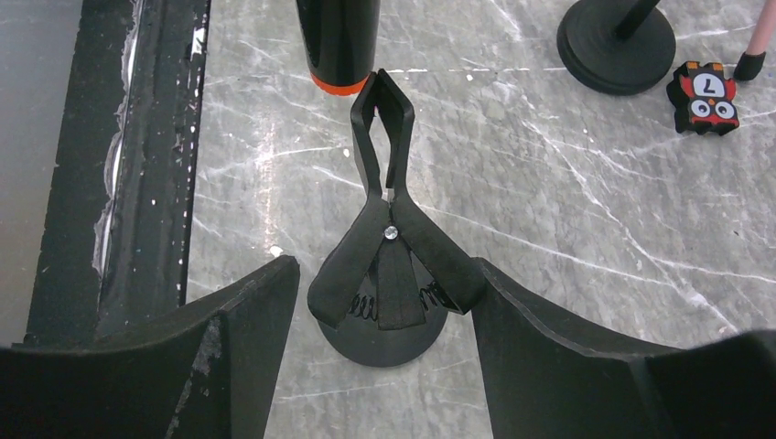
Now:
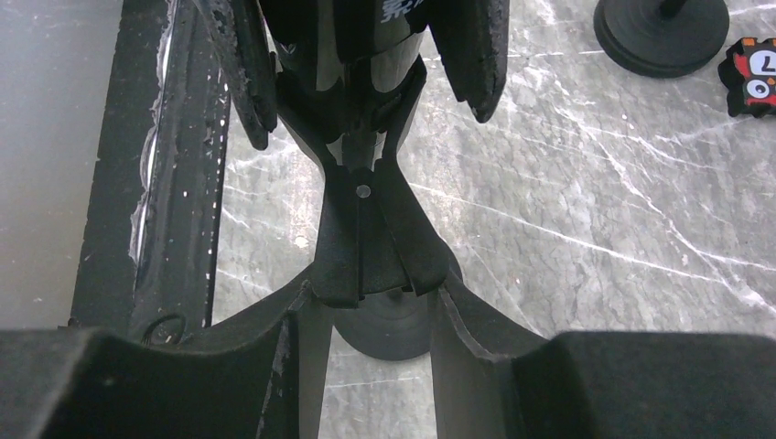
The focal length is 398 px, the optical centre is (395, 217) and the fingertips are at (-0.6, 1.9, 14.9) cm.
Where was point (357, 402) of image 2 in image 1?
[334, 410]
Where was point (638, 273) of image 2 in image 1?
[598, 277]
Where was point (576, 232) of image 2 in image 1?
[541, 240]
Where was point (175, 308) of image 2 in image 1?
[143, 320]
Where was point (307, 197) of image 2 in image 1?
[281, 205]
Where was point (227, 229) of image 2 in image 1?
[198, 238]
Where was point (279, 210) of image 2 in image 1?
[253, 219]
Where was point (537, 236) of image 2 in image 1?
[506, 244]
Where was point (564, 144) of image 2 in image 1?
[530, 156]
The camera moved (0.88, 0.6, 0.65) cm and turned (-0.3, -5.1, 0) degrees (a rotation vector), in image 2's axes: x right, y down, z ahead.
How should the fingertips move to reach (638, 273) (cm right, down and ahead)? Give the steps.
Match in image 1: (598, 277)
Lens distortion: small
Without the rotation = (598, 277) rotated by (0.3, 5.1, 0) degrees = (645, 278)
Disparity in x = 645 - 638 = 7 px, too small to triangulate
Estimated depth ≈ 31.8 cm
Right of the camera ≈ 19.6 cm
Down from the camera ≈ 4.5 cm
From the fingertips = (right, down, depth) - fingertips = (19.6, 4.5, 31.8) - (-0.6, 1.9, 14.9) = (20.2, 2.6, 16.9) cm
Between the fingers? no
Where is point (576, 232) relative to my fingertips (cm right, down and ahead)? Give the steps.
Match in image 1: (541, 240)
Lens distortion: small
Without the rotation = (541, 240) rotated by (0.3, 5.1, 0) degrees = (583, 239)
Disparity in x = 583 - 576 = 7 px, too small to triangulate
Estimated depth ≈ 32.8 cm
Right of the camera = (x - centre x) * depth / focal length = (576 - 395) * 32.8 / 398 = 14.9 cm
Down from the camera = (y - centre y) * depth / focal length = (232 - 217) * 32.8 / 398 = 1.2 cm
From the fingertips = (right, down, depth) - fingertips = (14.9, 1.2, 32.8) - (-0.6, 1.9, 14.9) = (15.5, -0.7, 17.9) cm
Between the fingers? no
